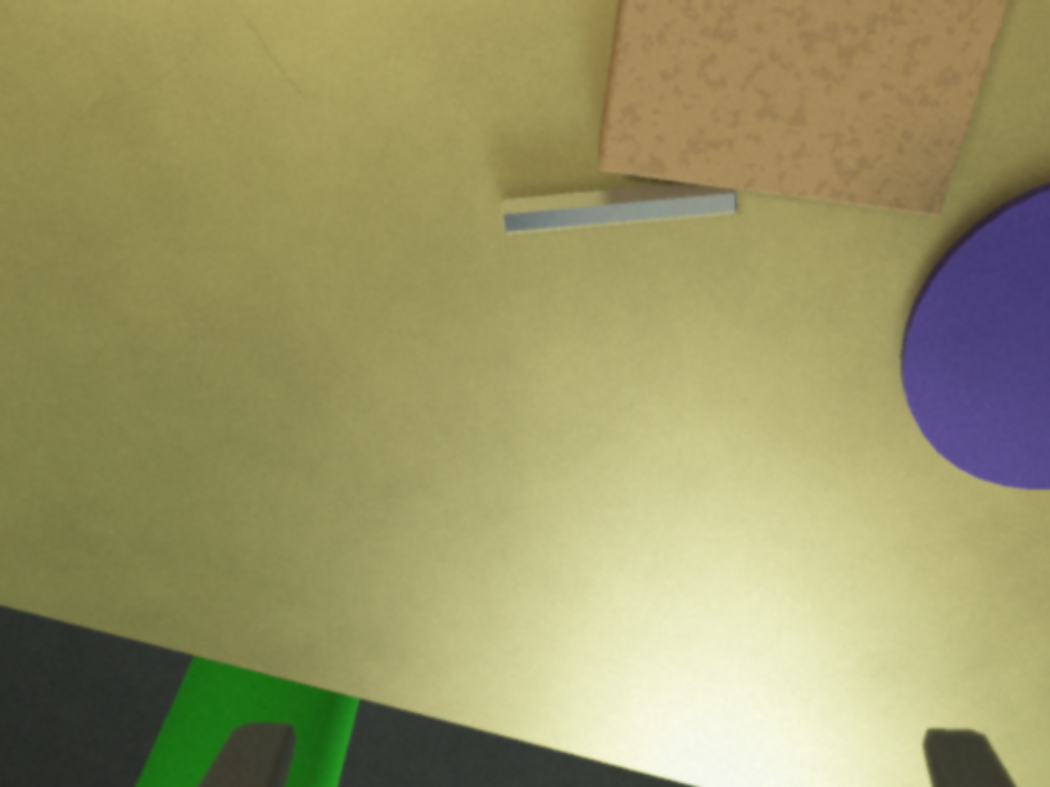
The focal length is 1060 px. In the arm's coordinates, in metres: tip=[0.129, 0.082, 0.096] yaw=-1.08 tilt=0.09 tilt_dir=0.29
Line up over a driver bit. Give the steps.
Driver bit: at (616, 208)
Going straight down, the gripper lands at: (599, 231)
Error right in the picture ≈ 0.003 m
Error up in the picture ≈ 0.008 m
Picture right, in the arm's axes = (cos(yaw), sin(yaw)) = (cos(-1.08), sin(-1.08)) = (0.471, -0.882)
Picture up, in the arm's axes = (-sin(yaw), cos(yaw)) = (0.882, 0.471)
Move = error right * picture right + error up * picture up = 0.003 * (0.471, -0.882) + 0.008 * (0.882, 0.471) = (0.008, 0.001) m
Goal = tip + move = (0.129, 0.082) + (0.008, 0.001) = (0.137, 0.083) m
Distance to move = sqrt(0.008^2 + 0.001^2) = 0.008 m
Lined up before the move (within 0.02 m)? 0.008 < 0.02, so yes
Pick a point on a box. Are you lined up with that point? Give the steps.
Box: at (798, 96)
Going straight down, the gripper lands at: (599, 231)
Error right in the picture ≈ 0.041 m
Error up in the picture ≈ 0.038 m
Picture right, in the arm's axes = (cos(yaw), sin(yaw)) = (cos(-1.08), sin(-1.08)) = (0.471, -0.882)
Picture up, in the arm's axes = (-sin(yaw), cos(yaw)) = (0.882, 0.471)
Move = error right * picture right + error up * picture up = 0.041 * (0.471, -0.882) + 0.038 * (0.882, 0.471) = (0.053, -0.018) m
Goal = tip + move = (0.129, 0.082) + (0.053, -0.018) = (0.182, 0.064) m
Distance to move = sqrt(0.053^2 + (-0.018)^2) = 0.056 m
Lined up (within 0.02 m)? 0.056 >= 0.02, so no
